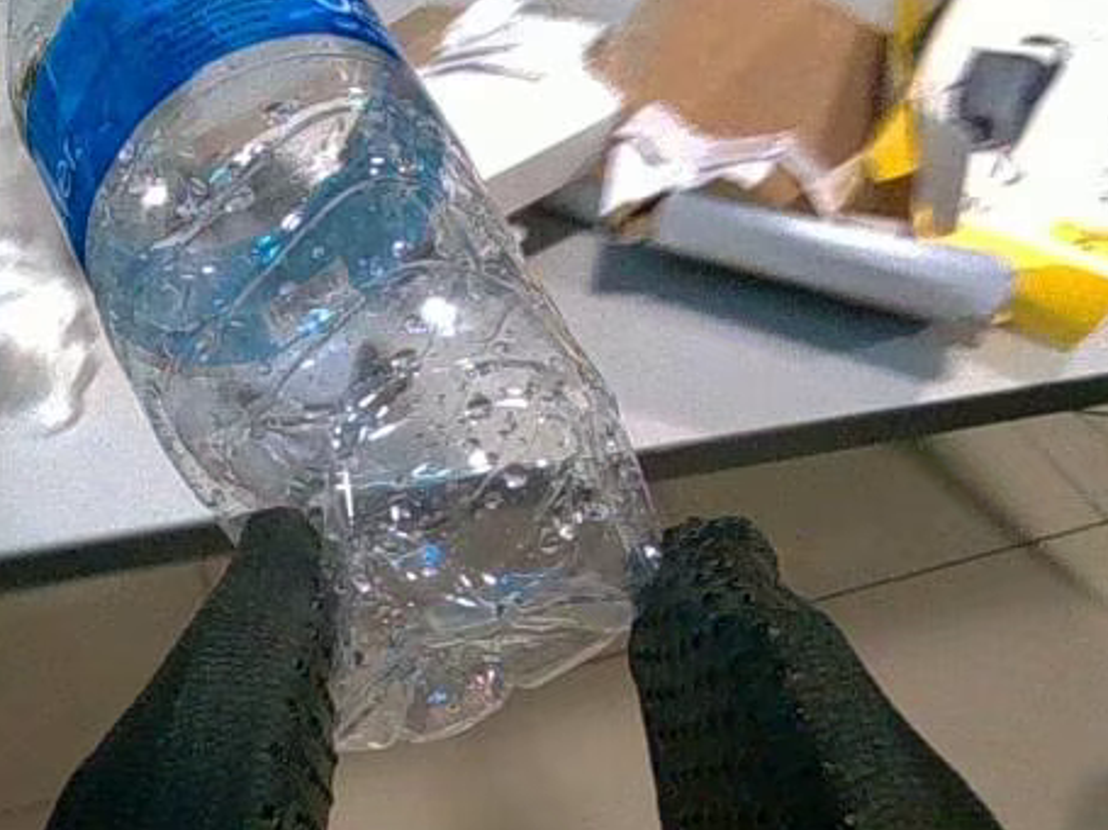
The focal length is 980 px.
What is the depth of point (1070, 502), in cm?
111.4
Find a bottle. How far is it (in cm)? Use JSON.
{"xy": [337, 337], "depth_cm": 10.3}
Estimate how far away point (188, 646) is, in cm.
7.6
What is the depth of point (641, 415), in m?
0.278
